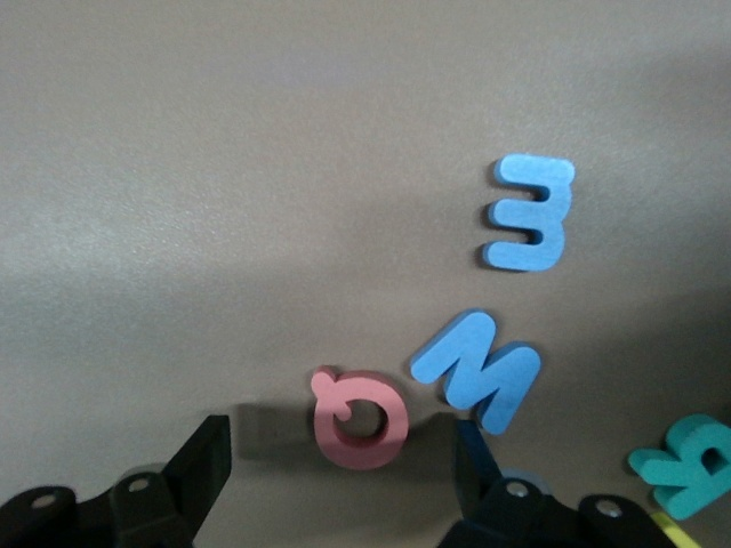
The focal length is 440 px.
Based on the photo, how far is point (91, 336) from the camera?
152mm

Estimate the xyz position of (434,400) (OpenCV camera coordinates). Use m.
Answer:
(0.023, 0.042, 0.155)

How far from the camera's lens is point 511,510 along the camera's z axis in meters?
0.10

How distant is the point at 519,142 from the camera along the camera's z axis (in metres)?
0.14

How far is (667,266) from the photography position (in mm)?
149

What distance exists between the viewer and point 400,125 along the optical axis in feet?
0.47

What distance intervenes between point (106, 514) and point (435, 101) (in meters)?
0.15

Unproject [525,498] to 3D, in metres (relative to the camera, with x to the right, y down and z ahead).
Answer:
(0.037, 0.052, 0.105)

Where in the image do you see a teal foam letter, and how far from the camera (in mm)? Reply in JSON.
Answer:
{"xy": [691, 464], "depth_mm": 147}

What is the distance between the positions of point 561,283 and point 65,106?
17.5cm

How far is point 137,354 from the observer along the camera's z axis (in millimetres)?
153

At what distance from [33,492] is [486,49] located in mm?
172

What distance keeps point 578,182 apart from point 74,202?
0.17 meters

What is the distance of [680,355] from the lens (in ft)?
0.50

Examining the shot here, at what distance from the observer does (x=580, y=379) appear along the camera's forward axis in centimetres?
15.3
